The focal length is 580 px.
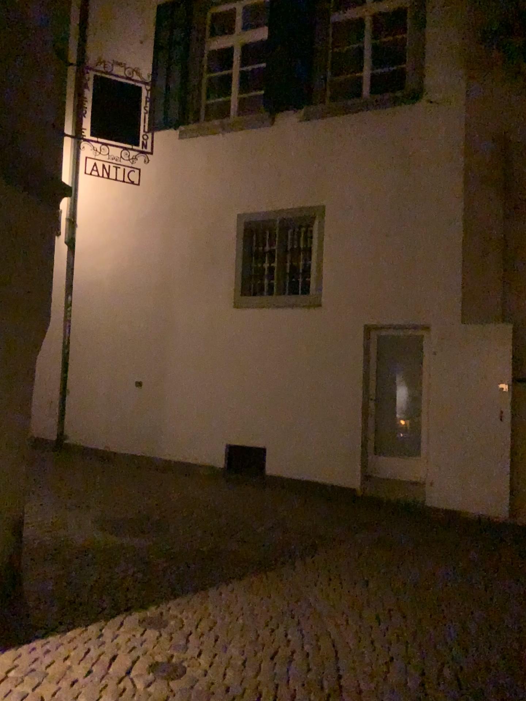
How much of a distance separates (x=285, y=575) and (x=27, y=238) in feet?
10.6

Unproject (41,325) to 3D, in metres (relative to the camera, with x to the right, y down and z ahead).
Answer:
(-1.61, -0.12, 4.26)

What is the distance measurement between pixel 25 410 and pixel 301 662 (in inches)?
97.6

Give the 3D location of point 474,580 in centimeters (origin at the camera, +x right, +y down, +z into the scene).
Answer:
(173, 194, 477)

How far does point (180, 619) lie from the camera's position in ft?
12.5

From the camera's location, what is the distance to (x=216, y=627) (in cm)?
374

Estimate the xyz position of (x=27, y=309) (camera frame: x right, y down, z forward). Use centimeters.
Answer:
(-165, -23, 411)

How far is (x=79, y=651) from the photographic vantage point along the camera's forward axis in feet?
10.8

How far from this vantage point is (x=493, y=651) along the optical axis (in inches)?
141

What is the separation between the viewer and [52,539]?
15.7 ft

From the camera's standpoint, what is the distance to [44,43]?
14.0 feet

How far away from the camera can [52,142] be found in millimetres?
4348

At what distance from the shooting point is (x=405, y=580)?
471cm

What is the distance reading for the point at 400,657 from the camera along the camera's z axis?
348 cm
